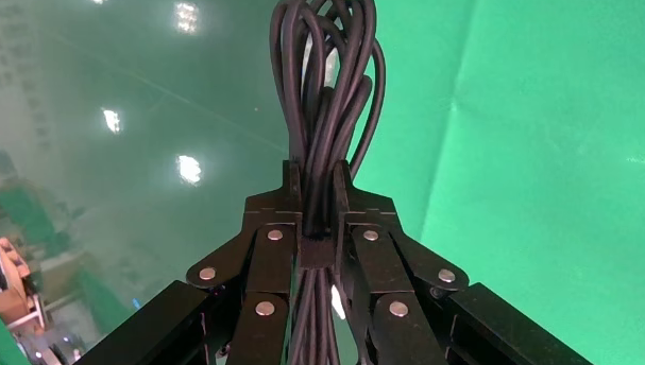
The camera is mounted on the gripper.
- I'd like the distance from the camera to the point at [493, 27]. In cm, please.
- 32.5 cm.
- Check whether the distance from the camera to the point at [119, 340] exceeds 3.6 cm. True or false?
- True.
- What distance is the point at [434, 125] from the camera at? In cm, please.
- 38.1 cm.
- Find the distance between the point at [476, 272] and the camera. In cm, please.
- 40.8 cm.
